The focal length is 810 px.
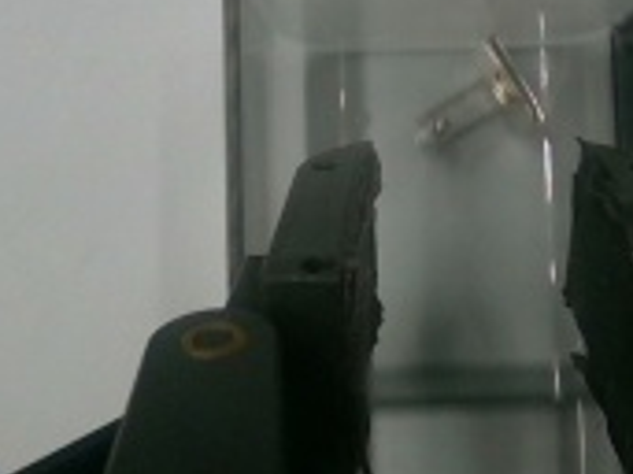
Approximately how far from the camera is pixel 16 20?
0.15m

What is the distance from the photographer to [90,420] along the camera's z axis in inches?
6.02

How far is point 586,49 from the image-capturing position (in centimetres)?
14.1

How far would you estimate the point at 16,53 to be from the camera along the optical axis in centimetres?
15.4

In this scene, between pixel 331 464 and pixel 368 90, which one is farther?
pixel 368 90

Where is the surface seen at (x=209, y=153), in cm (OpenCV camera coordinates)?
(-2.0, -1.6, 15.1)

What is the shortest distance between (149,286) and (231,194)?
7.0 cm

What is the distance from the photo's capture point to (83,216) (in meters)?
0.15

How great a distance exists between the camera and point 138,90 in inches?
5.98

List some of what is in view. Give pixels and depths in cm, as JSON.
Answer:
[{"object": "small metal pin", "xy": [483, 98], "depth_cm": 14.4}]

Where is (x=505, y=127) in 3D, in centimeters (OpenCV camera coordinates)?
(3.5, -2.0, 14.4)

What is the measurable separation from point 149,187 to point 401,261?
4.8 cm

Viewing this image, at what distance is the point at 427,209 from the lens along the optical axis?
145 mm

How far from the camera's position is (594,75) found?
5.56 inches

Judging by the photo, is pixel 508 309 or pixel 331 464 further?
pixel 508 309

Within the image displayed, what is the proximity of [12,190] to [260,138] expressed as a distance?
4.8 cm
